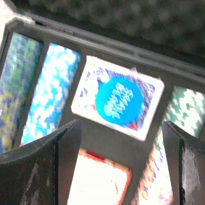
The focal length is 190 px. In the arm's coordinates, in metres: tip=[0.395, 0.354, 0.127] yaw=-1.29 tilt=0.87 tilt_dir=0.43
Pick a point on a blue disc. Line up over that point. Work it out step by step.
Blue disc: at (118, 101)
Spot straight below the gripper: (130, 119)
Gap right in the picture ≈ -0.013 m
Gap up in the picture ≈ 0.019 m
Picture right, in the arm's axes = (cos(yaw), sin(yaw)) = (cos(-1.29), sin(-1.29)) = (0.277, -0.961)
Picture up, in the arm's axes = (-sin(yaw), cos(yaw)) = (0.961, 0.277)
Move = gap right × picture right + gap up × picture up = -0.013 × (0.277, -0.961) + 0.019 × (0.961, 0.277) = (0.015, 0.018) m
New position = tip + move = (0.395, 0.354) + (0.015, 0.018) = (0.410, 0.372) m
Distance to move = √(0.015² + 0.018²) = 0.023 m
Already lined up (within 0.02 m)? 0.023 ≥ 0.02, so no
